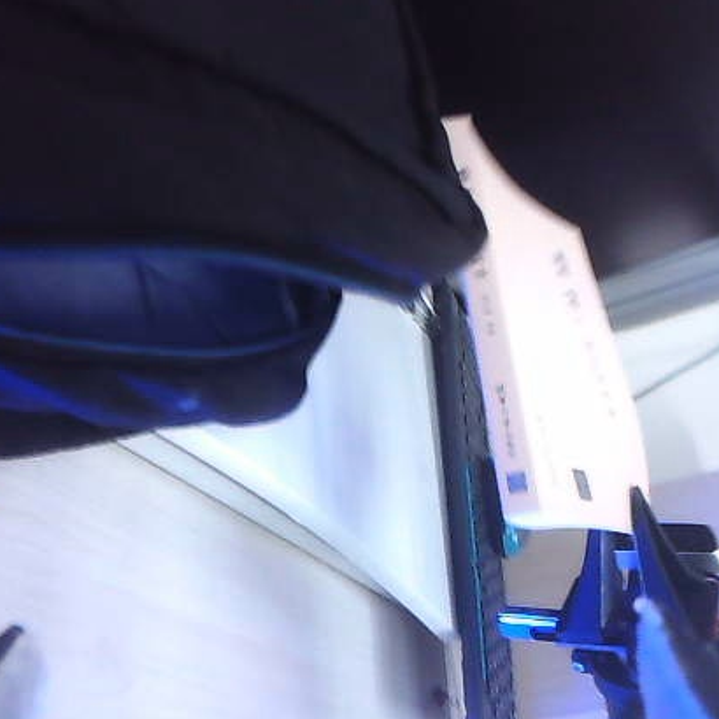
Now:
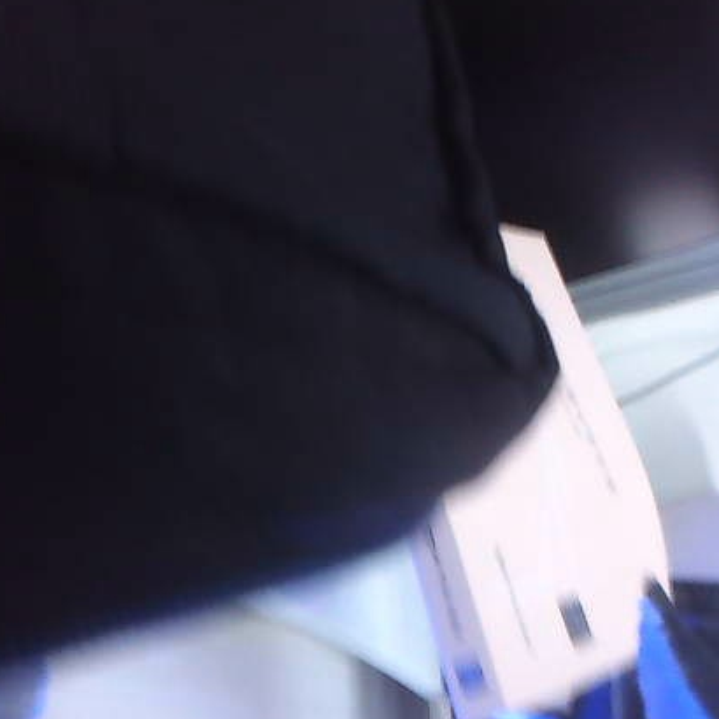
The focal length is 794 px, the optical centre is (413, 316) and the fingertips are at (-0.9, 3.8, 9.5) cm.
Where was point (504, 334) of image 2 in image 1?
[447, 203]
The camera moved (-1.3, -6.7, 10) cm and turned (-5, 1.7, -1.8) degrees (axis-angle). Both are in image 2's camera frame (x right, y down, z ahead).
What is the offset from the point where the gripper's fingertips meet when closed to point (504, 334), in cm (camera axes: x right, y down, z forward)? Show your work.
Match in image 1: (447, 203)
Lens distortion: small
Corrected for the turn = (447, 203) rotated by (5, -1.7, 1.8) degrees = (428, 132)
Parallax in y = 132 - 334 = -202 px
Pixels from centre = 132 - 316 = -184 px
Depth = (focal length × move down - pixels from centre × move ahead) / parallax = (794 × (-6.7) - (-184) × 10) / (-202) = (-5319.8 - (-1840)) / (-202) = -3479.8 / (-202) = 17.2 cm
Right of the camera = (x - centre x) × depth / focal length = (504 - 413) × 17.2 / 794 = 2.0 cm
Down from the camera = (y - centre y) × depth / focal length = (334 - 316) × 17.2 / 794 = 0.4 cm
Offset = (right, down, depth) - fingertips = (2.0, 0.4, 17.2) - (-0.9, 3.8, 9.5) = (2.9, -3.4, 7.7) cm
Between the fingers? no
